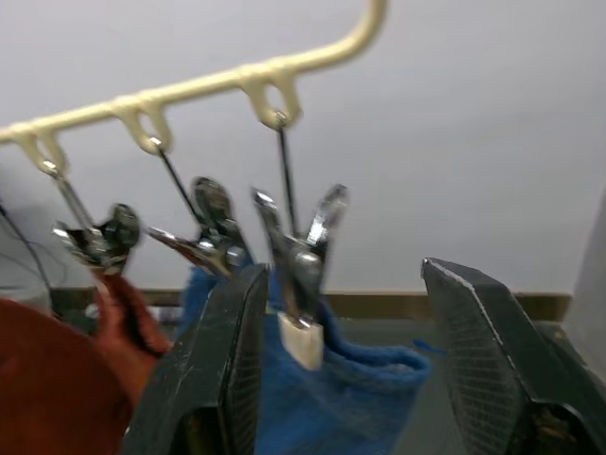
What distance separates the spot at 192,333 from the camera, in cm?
7.4
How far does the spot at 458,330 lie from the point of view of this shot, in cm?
8.4
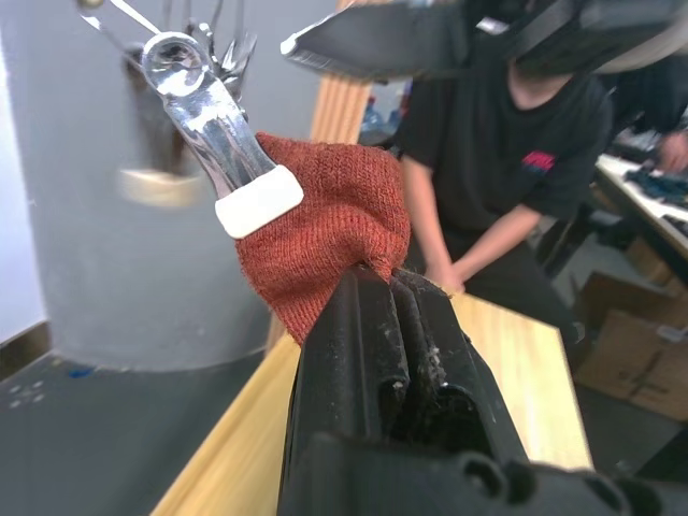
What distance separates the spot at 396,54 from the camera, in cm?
15.1
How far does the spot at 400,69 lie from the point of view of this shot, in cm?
15.4
